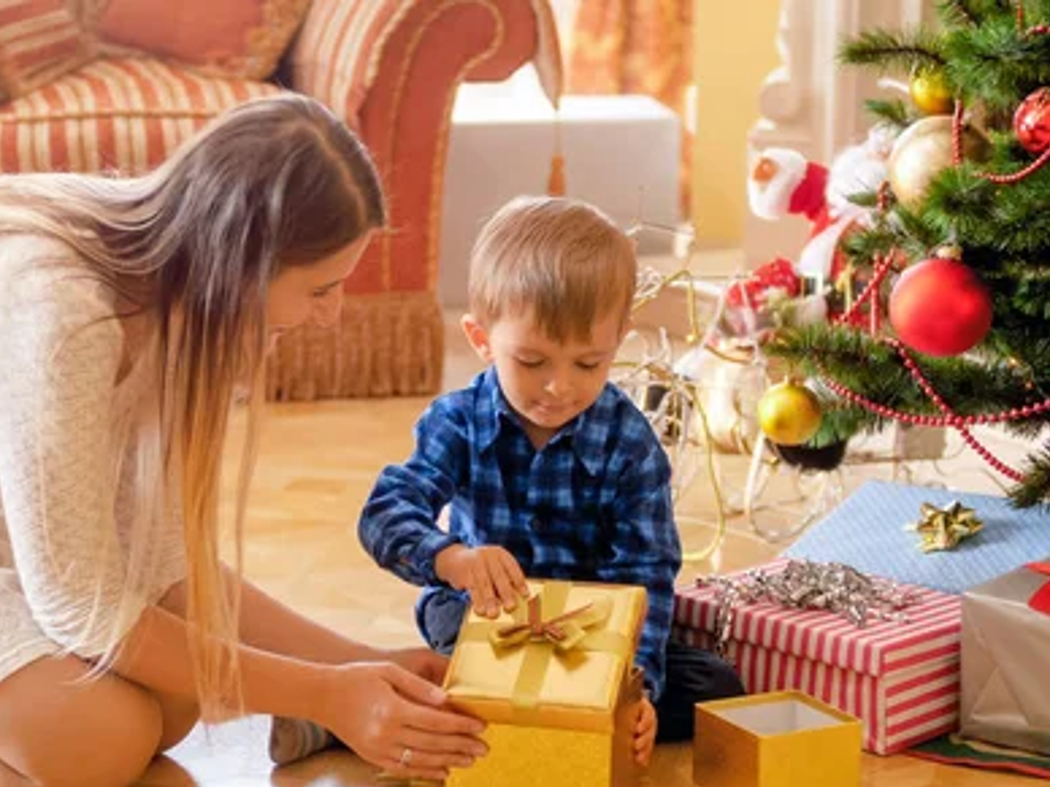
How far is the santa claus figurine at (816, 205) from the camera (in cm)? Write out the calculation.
Edges: (892, 127), (800, 275)
True size ≈ 25.4 cm
Size in the image = sqrt((892 - 800)^2 + (275 - 127)^2) = 174 px
Focal length ≈ 2180 px
Distance = focal length * true size / size in the image = 2180 * 25.4 / 174 = 318.2 cm
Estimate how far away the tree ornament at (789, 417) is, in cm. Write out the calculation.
Edges: (789, 379), (789, 446)
True size ≈ 7.4 cm
Size in the image = 446 - 379 = 67 px
Distance = focal length * true size / size in the image = 2180 * 7.4 / 67 = 240.8 cm
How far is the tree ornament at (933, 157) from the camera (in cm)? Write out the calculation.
Edges: (890, 192), (980, 129)
True size ≈ 11.5 cm
Size in the image = sqrt((980 - 890)^2 + (192 - 129)^2) = 110 px
Distance = focal length * true size / size in the image = 2180 * 11.5 / 110 = 227.9 cm
